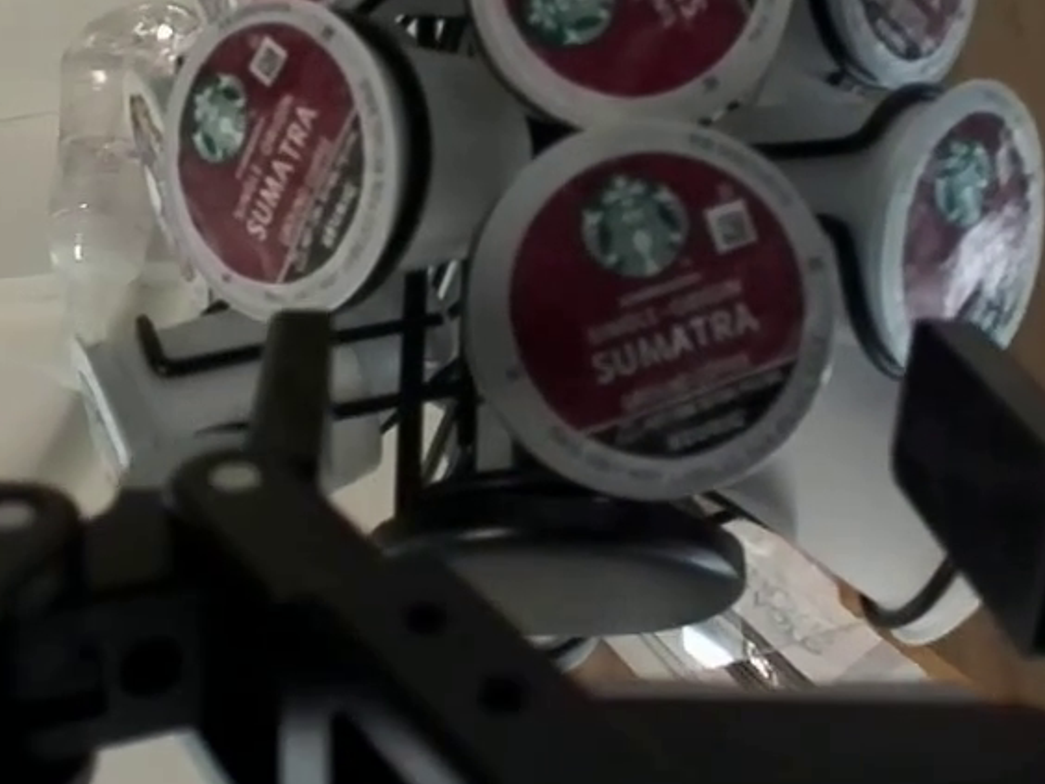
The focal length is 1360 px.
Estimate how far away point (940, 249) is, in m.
0.208
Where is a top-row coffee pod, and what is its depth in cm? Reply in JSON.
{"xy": [647, 310], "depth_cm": 17.5}
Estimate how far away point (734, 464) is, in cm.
17.6
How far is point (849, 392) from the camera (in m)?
0.221
